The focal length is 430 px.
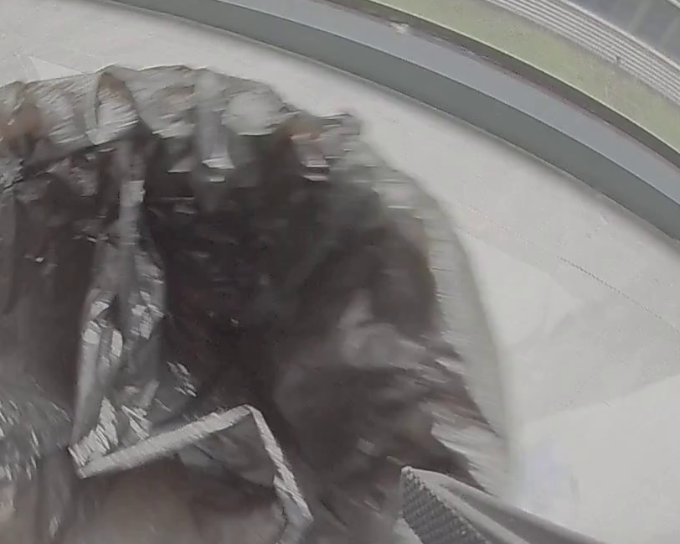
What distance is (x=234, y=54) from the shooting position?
477 mm

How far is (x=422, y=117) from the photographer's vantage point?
0.481 metres

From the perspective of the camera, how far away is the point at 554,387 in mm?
386

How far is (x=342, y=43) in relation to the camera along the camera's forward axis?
1.541 feet

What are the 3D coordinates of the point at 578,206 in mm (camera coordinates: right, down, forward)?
(263, -67, 471)

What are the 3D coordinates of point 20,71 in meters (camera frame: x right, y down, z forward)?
(-0.388, -0.264, 0.413)

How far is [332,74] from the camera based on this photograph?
19.17 inches

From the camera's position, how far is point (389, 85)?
1.606 ft

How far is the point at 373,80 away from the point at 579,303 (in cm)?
31.8

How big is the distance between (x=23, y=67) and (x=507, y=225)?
1.952 feet

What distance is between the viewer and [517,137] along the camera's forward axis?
48.3cm

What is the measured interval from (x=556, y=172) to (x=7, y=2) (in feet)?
2.633

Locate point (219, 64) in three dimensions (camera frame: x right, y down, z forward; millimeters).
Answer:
(-131, -250, 474)

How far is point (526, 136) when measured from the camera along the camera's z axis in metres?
0.478

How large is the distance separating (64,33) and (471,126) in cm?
53.0

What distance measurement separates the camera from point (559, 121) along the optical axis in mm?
465

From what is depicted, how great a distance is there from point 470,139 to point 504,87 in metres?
0.071

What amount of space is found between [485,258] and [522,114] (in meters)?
0.170
